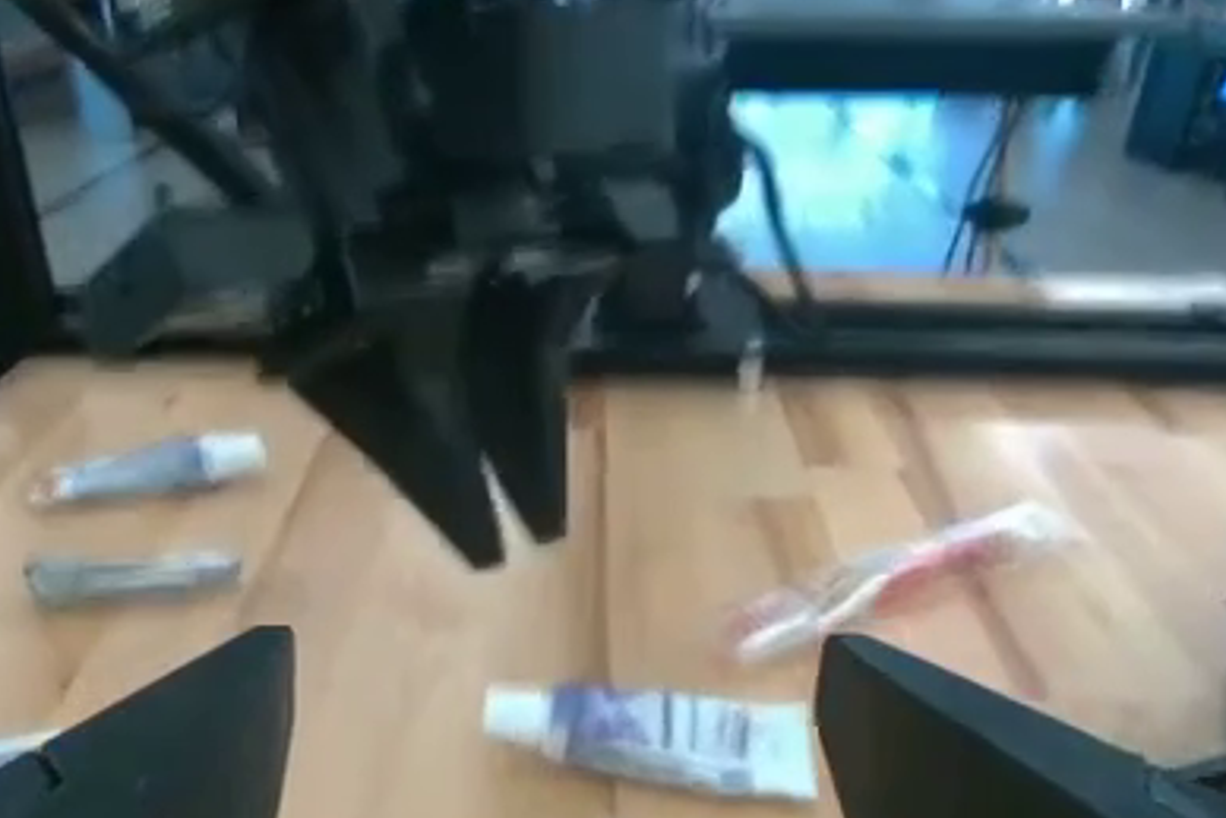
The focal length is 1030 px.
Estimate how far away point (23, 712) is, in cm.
33.9
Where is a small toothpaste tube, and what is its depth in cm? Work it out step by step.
Position in the image: (712, 743)
Opposite edges: (647, 781), (657, 690)
Size in pixels = sqrt((657 - 647)^2 + (781 - 690)^2) = 92 px
True size: about 2.7 cm
Depth = focal length * true size / size in pixels = 1030 * 2.7 / 92 = 30.2 cm
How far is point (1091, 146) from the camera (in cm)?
451.8
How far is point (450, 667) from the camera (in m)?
0.36
